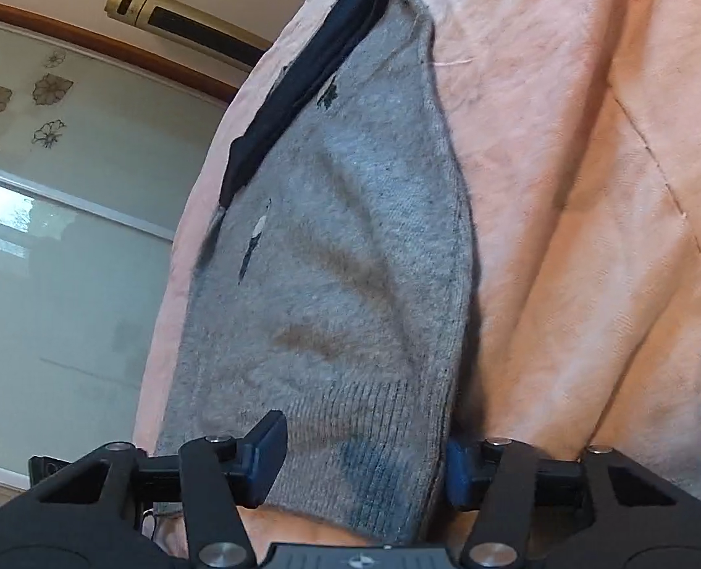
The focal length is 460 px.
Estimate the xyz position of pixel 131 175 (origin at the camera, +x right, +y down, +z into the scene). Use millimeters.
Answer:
(-688, -351, 1310)

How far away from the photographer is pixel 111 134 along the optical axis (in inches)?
52.67

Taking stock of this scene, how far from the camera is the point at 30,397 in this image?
2.746 feet

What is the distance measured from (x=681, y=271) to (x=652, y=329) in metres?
0.02

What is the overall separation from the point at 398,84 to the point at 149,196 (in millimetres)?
1242

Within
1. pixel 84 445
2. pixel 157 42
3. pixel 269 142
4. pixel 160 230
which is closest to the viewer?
pixel 269 142

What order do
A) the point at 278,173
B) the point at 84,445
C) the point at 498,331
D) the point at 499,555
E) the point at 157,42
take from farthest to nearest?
the point at 157,42
the point at 84,445
the point at 278,173
the point at 498,331
the point at 499,555

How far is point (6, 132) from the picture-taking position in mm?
1094

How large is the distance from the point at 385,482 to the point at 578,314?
0.08m

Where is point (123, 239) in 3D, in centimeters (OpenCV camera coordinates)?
(-63.1, -13.3, 116.6)

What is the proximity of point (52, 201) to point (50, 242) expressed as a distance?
14.0 cm

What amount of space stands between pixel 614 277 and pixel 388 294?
0.10 metres

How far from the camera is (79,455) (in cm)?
84.5

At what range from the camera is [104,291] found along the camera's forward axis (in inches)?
42.05

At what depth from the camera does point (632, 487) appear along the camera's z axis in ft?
0.23

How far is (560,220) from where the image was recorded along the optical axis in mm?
136

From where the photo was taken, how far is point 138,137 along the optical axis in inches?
55.12

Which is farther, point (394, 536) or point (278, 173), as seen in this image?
point (278, 173)

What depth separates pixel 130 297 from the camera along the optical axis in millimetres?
1107

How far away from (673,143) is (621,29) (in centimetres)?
5.7

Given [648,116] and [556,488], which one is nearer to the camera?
[556,488]

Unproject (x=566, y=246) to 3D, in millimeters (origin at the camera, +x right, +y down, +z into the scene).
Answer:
(67, -12, 132)

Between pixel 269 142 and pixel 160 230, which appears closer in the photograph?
pixel 269 142
